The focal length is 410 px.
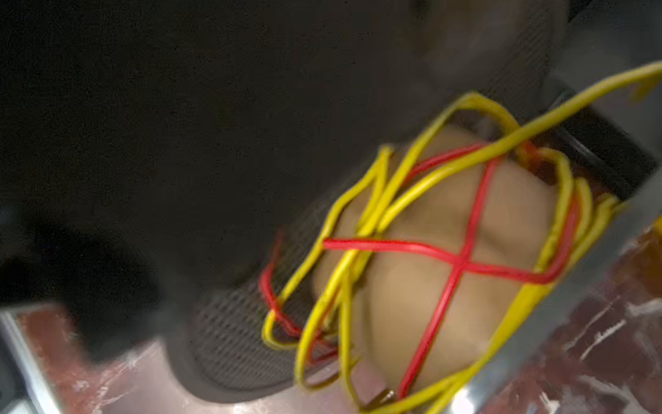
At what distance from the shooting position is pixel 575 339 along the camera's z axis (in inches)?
9.47

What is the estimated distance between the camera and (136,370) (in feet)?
0.898

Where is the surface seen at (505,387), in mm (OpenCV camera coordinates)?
(102, 99, 239)

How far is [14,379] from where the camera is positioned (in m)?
0.280

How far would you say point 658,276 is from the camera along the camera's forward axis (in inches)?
9.55

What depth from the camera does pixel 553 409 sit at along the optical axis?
23.3 centimetres

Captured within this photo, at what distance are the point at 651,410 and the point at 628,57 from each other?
0.202 meters

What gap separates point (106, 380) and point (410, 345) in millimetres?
247

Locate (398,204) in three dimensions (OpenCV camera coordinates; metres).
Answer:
(0.020, 0.000, 0.122)

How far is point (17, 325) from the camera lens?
29.6 centimetres

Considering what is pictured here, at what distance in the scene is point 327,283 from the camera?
0.422 feet

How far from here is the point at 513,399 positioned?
237 mm

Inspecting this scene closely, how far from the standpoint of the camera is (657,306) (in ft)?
0.784

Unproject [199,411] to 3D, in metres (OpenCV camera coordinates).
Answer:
(-0.087, 0.125, 0.261)

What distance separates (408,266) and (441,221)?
0.016 m
